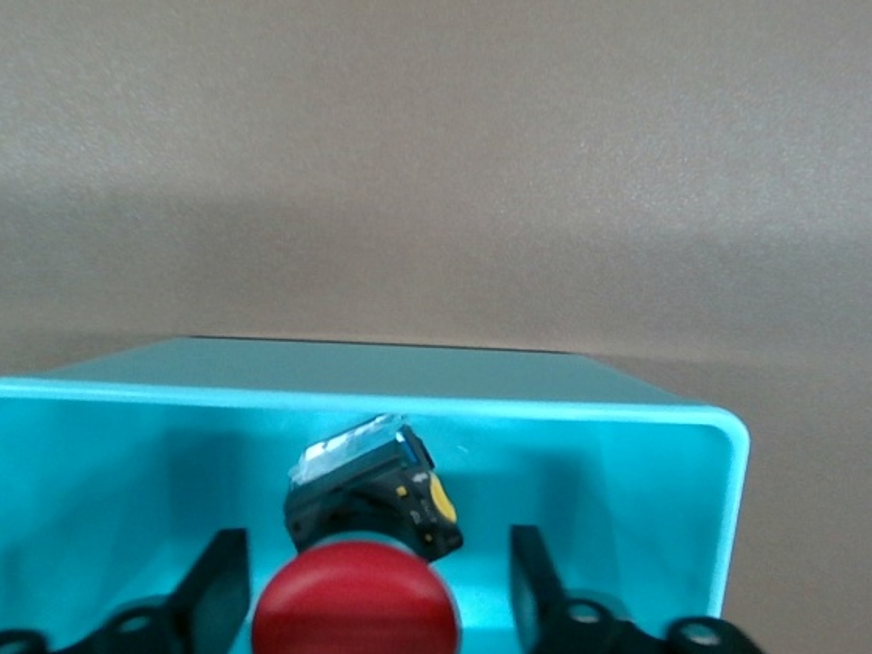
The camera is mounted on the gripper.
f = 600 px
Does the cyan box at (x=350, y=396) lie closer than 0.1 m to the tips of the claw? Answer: Yes.
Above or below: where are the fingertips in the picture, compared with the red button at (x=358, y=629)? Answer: Above.
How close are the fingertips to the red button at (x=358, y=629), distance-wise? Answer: 61 mm.
